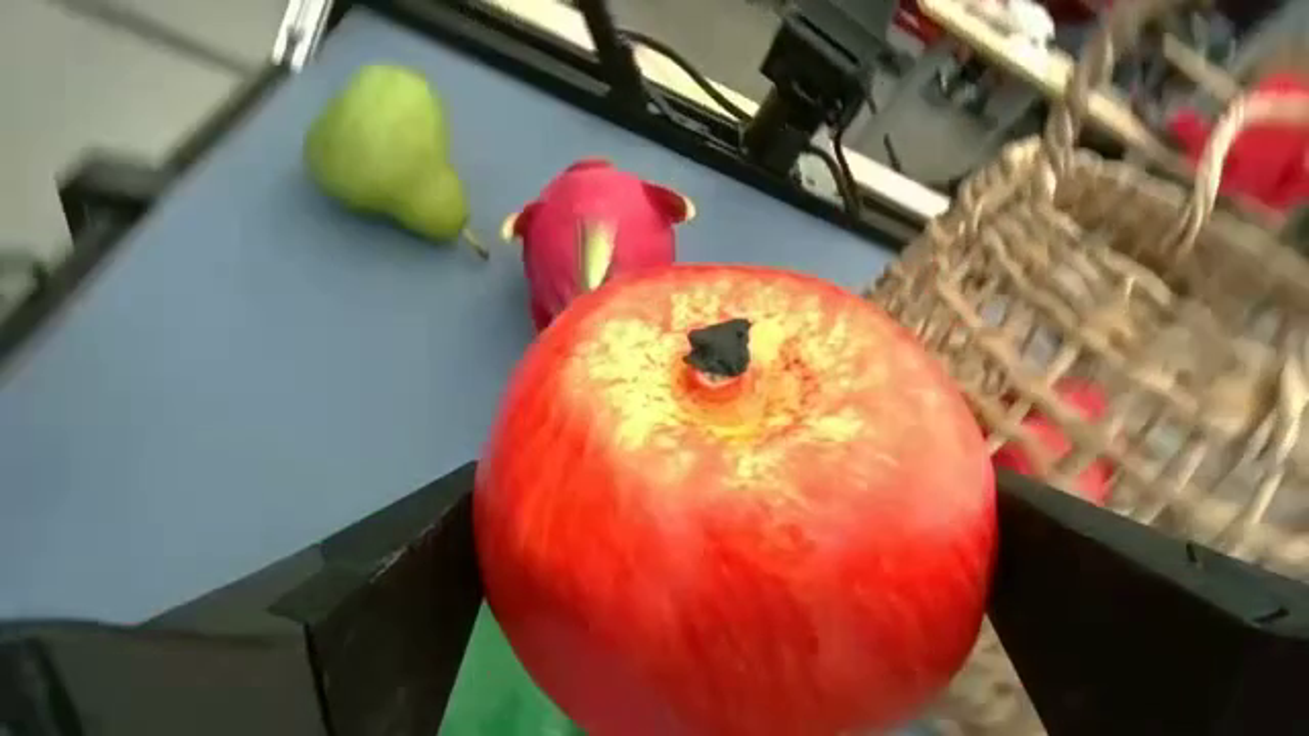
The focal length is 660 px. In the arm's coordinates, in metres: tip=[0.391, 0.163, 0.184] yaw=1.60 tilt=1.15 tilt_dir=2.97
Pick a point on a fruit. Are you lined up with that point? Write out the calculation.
Fruit: pixel (739, 501)
Spot straight below the gripper: (721, 483)
Offset right in the image: about -0.016 m, ignoring height (the point only appears right of the landing spot because of the viewpoint)
Offset up in the image: about -0.025 m
Image right, in the arm's axes = (cos(yaw), sin(yaw)) = (cos(1.60), sin(1.60)) = (-0.029, 1.000)
Image up, in the arm's axes = (-sin(yaw), cos(yaw)) = (-1.000, -0.029)
Move = offset right * image right + offset up * image up = -0.016 * (-0.029, 1.000) + (-0.025) * (-1.000, -0.029) = (0.025, -0.015) m
Goal = tip + move = (0.391, 0.163) + (0.025, -0.015) = (0.416, 0.148) m
Distance to move = sqrt(0.025^2 + (-0.015)^2) = 0.029 m
Lined up (within 0.02 m)? 0.029 >= 0.02, so no
